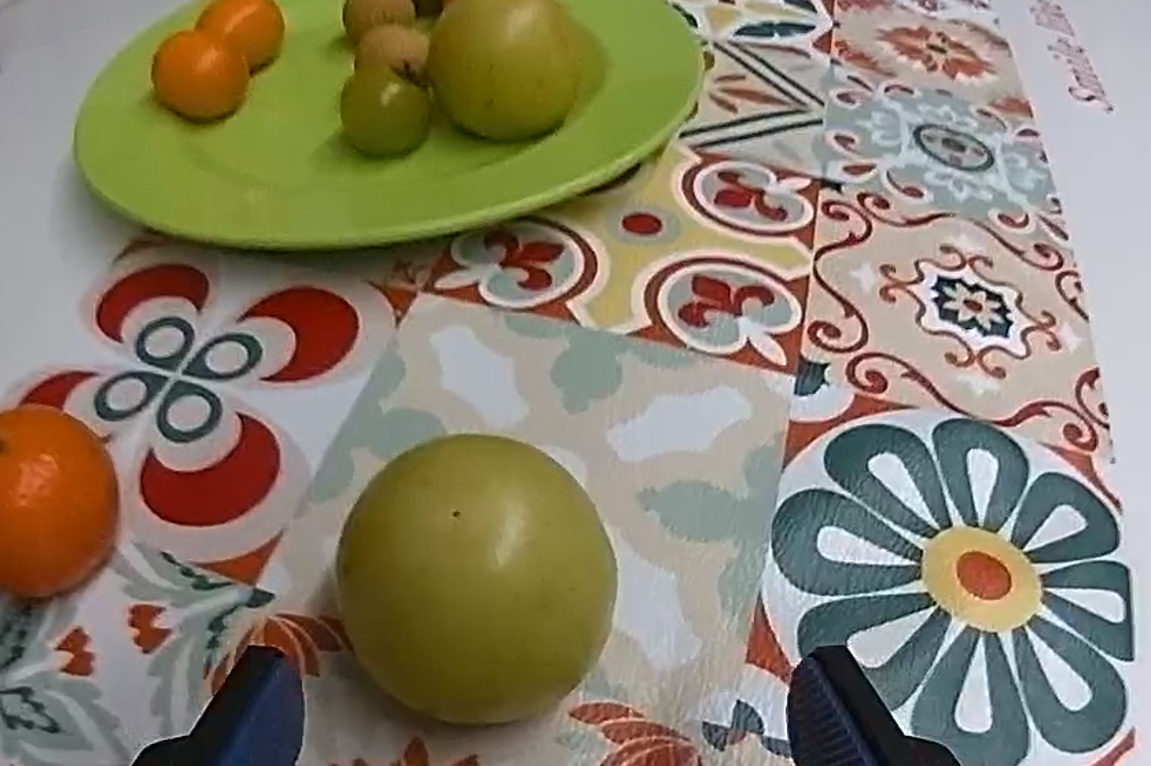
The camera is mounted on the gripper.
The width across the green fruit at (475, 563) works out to 4.5 cm.
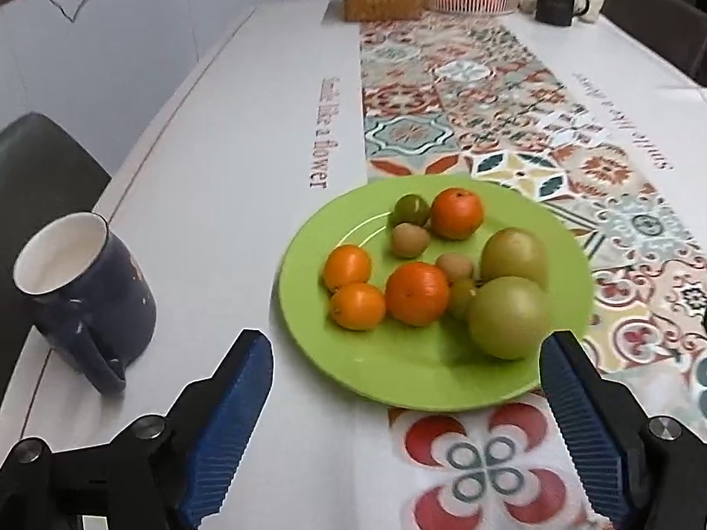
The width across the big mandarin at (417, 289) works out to 3.9 cm.
